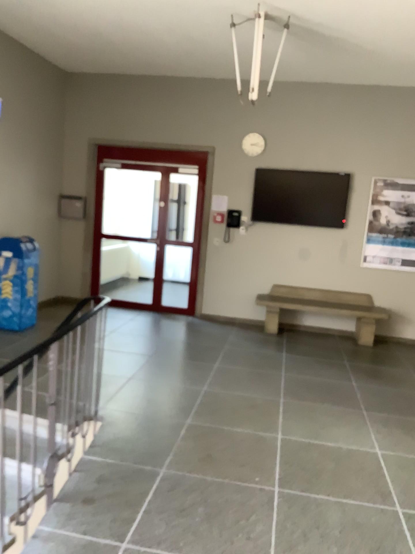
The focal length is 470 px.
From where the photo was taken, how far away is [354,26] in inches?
168

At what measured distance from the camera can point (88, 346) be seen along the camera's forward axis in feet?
9.28

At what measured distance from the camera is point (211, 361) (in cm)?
489

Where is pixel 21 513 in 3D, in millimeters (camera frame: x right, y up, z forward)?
(-875, -1143, 2207)

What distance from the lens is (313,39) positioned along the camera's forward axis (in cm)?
469

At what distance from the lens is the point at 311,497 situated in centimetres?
268

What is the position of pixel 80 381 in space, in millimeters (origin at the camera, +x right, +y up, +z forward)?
(-763, -661, 2809)

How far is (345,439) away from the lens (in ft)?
11.2

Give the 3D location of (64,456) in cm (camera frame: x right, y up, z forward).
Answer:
(-81, -106, 268)

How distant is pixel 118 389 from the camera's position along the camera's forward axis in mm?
3957

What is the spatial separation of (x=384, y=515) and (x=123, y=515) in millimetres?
1427

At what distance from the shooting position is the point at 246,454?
3.08 metres

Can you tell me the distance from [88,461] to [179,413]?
905mm

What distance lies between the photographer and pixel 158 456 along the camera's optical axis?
117 inches

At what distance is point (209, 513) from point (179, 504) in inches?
6.8
